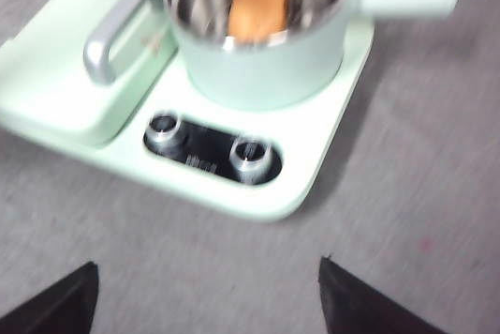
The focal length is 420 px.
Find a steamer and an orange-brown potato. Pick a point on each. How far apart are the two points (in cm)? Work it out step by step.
Steamer: at (261, 71), depth: about 34.0 cm
Orange-brown potato: at (259, 1), depth: about 34.6 cm
Difference in the image plane: about 5.8 cm
Depth difference = 34.6 - 34.0 = 0.6 cm
Straight-line distance = sqrt(difference in the image plane^2 + depth difference^2) = sqrt(5.8^2 + 0.6^2) = 5.8 cm
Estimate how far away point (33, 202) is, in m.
0.450
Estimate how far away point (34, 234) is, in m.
0.429
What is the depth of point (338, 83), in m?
0.387
